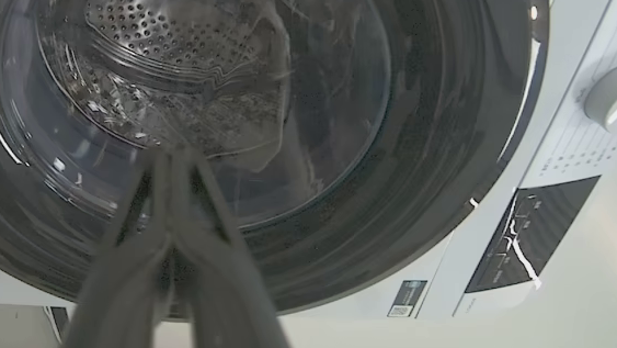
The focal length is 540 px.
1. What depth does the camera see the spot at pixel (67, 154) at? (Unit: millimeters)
440
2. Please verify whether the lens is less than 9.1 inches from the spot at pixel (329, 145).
no
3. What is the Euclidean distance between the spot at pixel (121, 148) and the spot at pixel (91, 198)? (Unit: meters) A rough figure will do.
0.05
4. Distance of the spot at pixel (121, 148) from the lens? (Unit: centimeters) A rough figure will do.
47
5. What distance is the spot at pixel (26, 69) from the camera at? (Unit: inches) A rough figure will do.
15
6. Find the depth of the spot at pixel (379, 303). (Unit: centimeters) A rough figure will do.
63
